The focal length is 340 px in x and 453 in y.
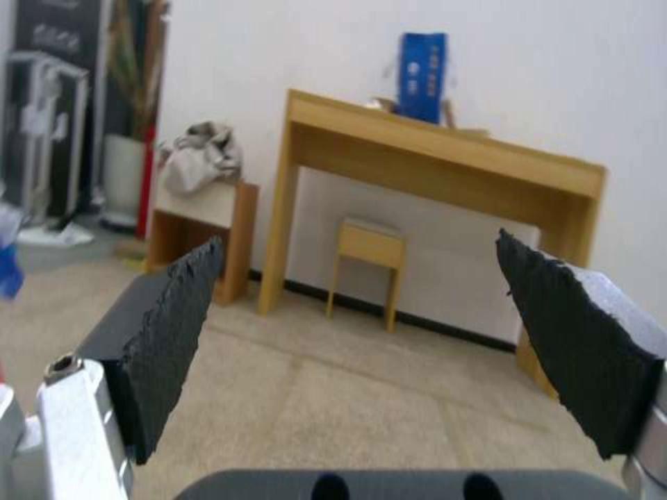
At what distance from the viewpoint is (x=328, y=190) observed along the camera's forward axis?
193.7cm

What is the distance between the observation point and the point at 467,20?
178.5 centimetres

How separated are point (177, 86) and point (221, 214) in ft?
2.995

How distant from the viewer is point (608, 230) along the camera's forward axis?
5.780 feet

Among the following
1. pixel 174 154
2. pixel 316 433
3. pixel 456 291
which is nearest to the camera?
pixel 316 433

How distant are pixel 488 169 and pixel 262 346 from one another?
1091 mm

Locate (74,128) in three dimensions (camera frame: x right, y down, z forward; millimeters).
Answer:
(-1533, -536, 1990)

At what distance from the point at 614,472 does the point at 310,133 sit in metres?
1.537

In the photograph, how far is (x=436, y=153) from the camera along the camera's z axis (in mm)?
1470

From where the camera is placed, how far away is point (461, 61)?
1802mm

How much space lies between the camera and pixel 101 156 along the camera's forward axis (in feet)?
7.793

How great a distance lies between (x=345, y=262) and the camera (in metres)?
1.917

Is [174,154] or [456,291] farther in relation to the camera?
[456,291]

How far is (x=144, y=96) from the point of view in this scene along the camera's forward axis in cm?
244.1

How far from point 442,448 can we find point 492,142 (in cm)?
99.4

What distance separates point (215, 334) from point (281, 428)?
507 millimetres

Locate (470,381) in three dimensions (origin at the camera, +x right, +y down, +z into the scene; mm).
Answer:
(560, 407, 1383)

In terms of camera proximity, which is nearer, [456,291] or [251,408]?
[251,408]

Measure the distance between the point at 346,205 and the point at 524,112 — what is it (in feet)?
3.329

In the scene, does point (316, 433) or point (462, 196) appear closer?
point (316, 433)

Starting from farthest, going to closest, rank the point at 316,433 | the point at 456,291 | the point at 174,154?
the point at 456,291
the point at 174,154
the point at 316,433

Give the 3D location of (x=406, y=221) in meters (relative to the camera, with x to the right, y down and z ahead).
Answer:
(0.410, -0.117, 1.899)

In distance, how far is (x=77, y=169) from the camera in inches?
79.83
